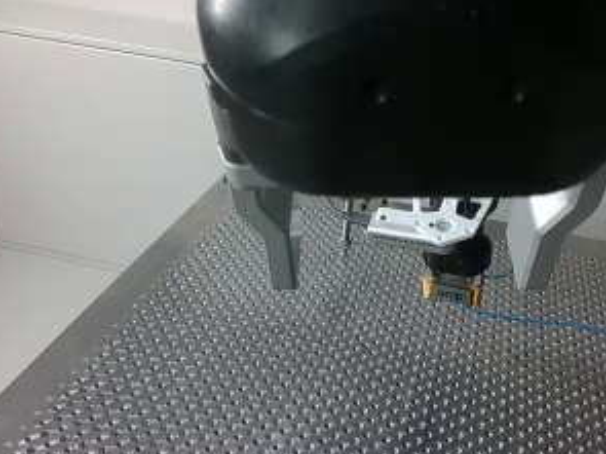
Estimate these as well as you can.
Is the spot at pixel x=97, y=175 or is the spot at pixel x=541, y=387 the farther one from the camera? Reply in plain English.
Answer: Farther: the spot at pixel x=97, y=175
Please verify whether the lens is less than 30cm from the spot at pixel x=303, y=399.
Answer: No
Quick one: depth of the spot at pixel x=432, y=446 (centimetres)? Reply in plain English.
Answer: The spot at pixel x=432, y=446 sits about 60.6cm away.
